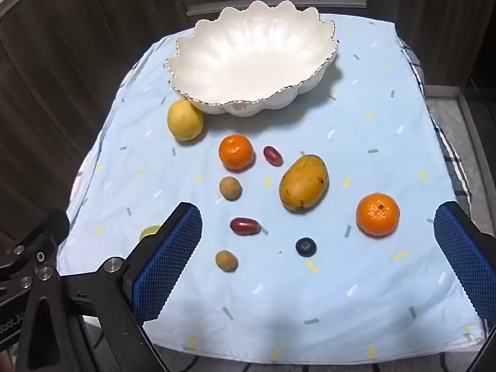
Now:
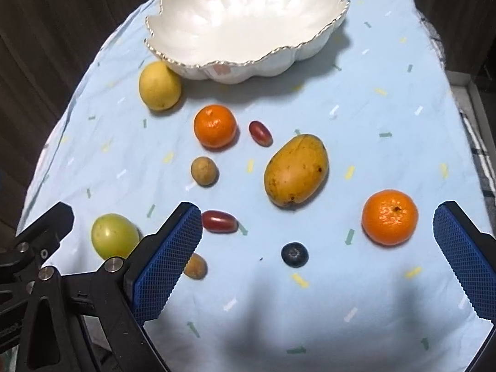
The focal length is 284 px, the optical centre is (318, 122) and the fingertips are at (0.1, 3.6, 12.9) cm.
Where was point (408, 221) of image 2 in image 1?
[391, 216]
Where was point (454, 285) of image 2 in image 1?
[434, 264]
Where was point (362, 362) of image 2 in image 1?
[364, 328]
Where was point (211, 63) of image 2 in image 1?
[230, 102]
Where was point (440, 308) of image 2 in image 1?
[423, 283]
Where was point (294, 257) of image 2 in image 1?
[306, 248]
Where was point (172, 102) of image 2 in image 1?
[196, 133]
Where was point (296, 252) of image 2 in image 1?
[307, 244]
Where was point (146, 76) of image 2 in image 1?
[173, 112]
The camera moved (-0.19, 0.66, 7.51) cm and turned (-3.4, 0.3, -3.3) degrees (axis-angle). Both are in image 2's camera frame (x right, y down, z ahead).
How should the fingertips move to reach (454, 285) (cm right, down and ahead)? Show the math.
Match in image 1: (434, 264)
Lens distortion: too large to triangulate
Estimated depth: about 18.6 cm
Right of the camera: about 11.3 cm
Down from the camera: about 13.5 cm
From the fingertips = (right, down, depth) - fingertips = (11.3, 13.5, 18.6) - (0.1, 3.6, 12.9) = (11.2, 9.9, 5.7) cm
Between the fingers? no
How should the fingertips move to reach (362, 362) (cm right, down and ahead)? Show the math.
Match in image 1: (364, 328)
Lens distortion: too large to triangulate
Estimated depth: about 15.7 cm
Right of the camera: about 3.4 cm
Down from the camera: about 18.4 cm
From the fingertips = (right, down, depth) - fingertips = (3.4, 18.4, 15.7) - (0.1, 3.6, 12.9) = (3.3, 14.8, 2.8) cm
Between the fingers? no
